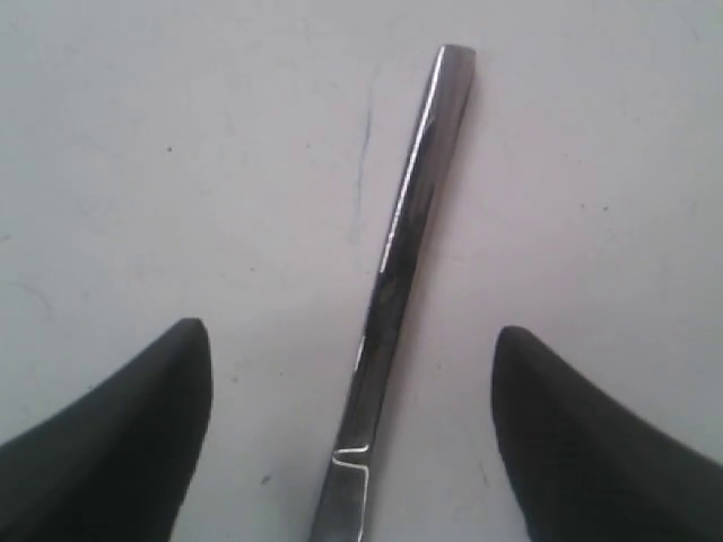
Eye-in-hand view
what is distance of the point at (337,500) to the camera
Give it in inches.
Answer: 5.9
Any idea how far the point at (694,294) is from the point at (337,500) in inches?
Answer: 4.3
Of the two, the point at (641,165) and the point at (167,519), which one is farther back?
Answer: point at (641,165)
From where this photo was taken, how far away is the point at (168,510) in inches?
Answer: 2.5
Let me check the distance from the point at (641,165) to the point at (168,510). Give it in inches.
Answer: 5.2
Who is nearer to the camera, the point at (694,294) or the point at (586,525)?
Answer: point at (586,525)
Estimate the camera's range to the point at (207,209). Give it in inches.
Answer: 5.5
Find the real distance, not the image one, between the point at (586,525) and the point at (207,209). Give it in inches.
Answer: 4.2
